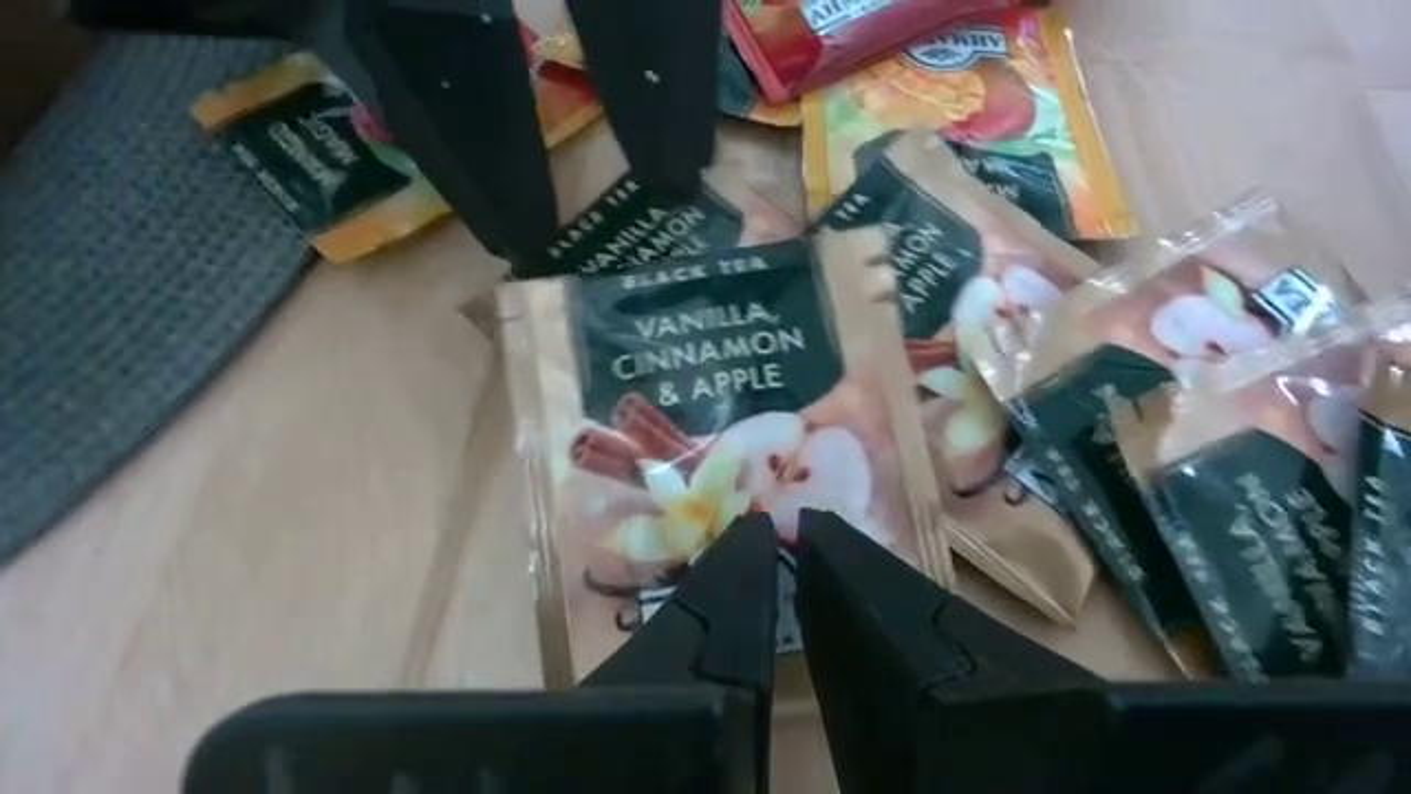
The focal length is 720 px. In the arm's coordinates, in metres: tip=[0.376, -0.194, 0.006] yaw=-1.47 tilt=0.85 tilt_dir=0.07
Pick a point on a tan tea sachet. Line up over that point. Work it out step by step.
Tan tea sachet: pixel (713, 384)
Going straight down, the gripper lands at: (771, 549)
Gap right in the image ≈ -0.011 m
Gap up in the image ≈ 0.021 m
Image right, in the arm's axes = (cos(yaw), sin(yaw)) = (cos(-1.47), sin(-1.47)) = (0.101, -0.995)
Image up, in the arm's axes = (-sin(yaw), cos(yaw)) = (0.995, 0.101)
Move = gap right × image right + gap up × image up = -0.011 × (0.101, -0.995) + 0.021 × (0.995, 0.101) = (0.020, 0.013) m
Target = tip + move = (0.376, -0.194) + (0.020, 0.013) = (0.396, -0.181) m
Distance to move = √(0.020² + 0.013²) = 0.024 m
Already lined up (within 0.02 m)? 0.024 ≥ 0.02, so no
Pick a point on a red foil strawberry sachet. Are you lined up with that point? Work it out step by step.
Red foil strawberry sachet: pixel (805, 40)
Going straight down, the gripper lands at: (771, 549)
Gap right in the image ≈ 0.010 m
Gap up in the image ≈ 0.113 m
Image right, in the arm's axes = (cos(yaw), sin(yaw)) = (cos(-1.47), sin(-1.47)) = (0.101, -0.995)
Image up, in the arm's axes = (-sin(yaw), cos(yaw)) = (0.995, 0.101)
Move = gap right × image right + gap up × image up = 0.010 × (0.101, -0.995) + 0.113 × (0.995, 0.101) = (0.113, 0.001) m
Target = tip + move = (0.376, -0.194) + (0.113, 0.001) = (0.489, -0.193) m
Distance to move = √(0.113² + 0.001²) = 0.113 m
Lined up (within 0.02 m)? 0.113 ≥ 0.02, so no
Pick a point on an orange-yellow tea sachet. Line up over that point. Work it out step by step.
Orange-yellow tea sachet: pixel (982, 84)
Going straight down, the gripper lands at: (771, 549)
Gap right in the image ≈ 0.050 m
Gap up in the image ≈ 0.103 m
Image right, in the arm's axes = (cos(yaw), sin(yaw)) = (cos(-1.47), sin(-1.47)) = (0.101, -0.995)
Image up, in the arm's axes = (-sin(yaw), cos(yaw)) = (0.995, 0.101)
Move = gap right × image right + gap up × image up = 0.050 × (0.101, -0.995) + 0.103 × (0.995, 0.101) = (0.108, -0.039) m
Target = tip + move = (0.376, -0.194) + (0.108, -0.039) = (0.484, -0.233) m
Distance to move = √(0.108² + (-0.039)²) = 0.115 m
Already lined up (within 0.02 m)? 0.115 ≥ 0.02, so no
